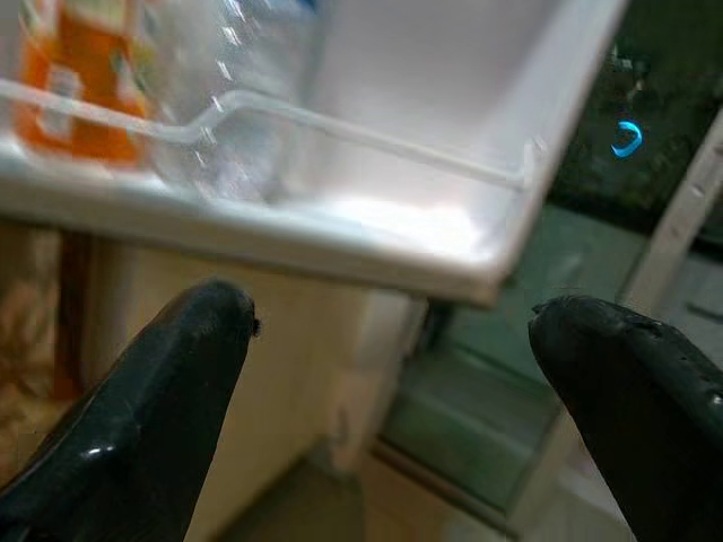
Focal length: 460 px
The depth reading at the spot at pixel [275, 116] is 0.241 m.
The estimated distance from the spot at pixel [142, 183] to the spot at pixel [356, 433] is 0.814 m.
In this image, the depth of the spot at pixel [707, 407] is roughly 0.060 m.
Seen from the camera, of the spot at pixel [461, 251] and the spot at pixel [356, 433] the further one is the spot at pixel [356, 433].
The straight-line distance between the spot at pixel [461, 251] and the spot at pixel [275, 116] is 0.138 m.
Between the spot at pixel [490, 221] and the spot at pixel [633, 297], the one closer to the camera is the spot at pixel [490, 221].
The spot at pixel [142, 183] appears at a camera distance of 0.221 m.
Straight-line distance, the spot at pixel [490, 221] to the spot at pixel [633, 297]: 0.749 m.
